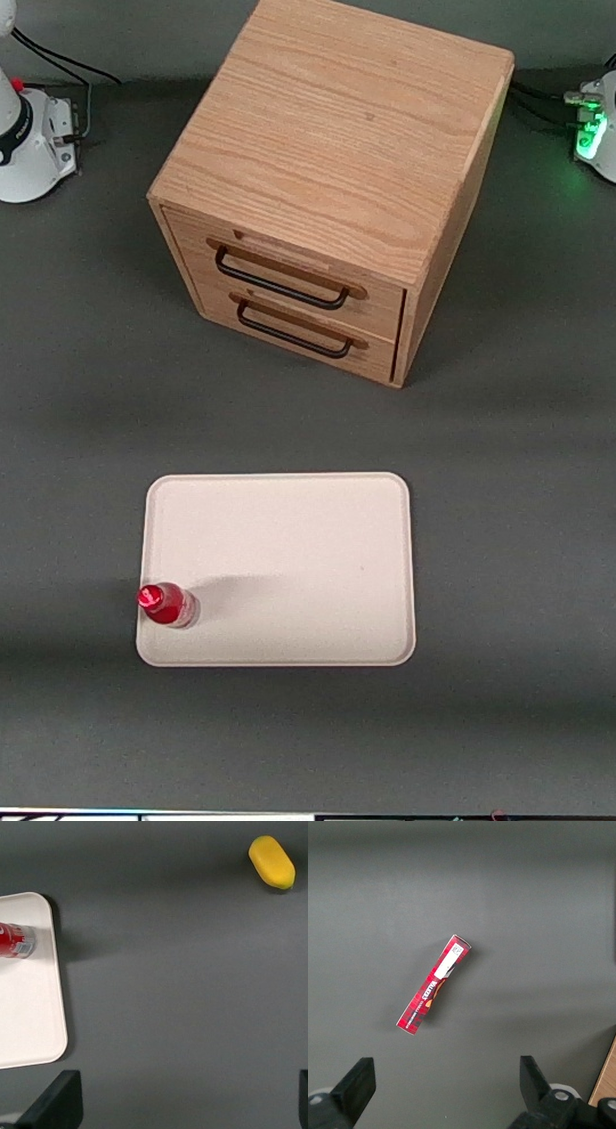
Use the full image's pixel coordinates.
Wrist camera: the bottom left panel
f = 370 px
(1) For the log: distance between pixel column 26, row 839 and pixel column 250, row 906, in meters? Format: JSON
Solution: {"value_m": 0.375}
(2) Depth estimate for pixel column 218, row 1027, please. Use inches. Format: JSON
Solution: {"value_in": 22.1}
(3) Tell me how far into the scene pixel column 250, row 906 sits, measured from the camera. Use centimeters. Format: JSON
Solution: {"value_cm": 54.7}
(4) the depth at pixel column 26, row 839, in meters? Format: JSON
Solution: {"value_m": 0.615}
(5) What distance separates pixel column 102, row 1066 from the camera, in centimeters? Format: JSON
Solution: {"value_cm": 60.0}
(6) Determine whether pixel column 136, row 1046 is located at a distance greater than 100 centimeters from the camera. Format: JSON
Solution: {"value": false}
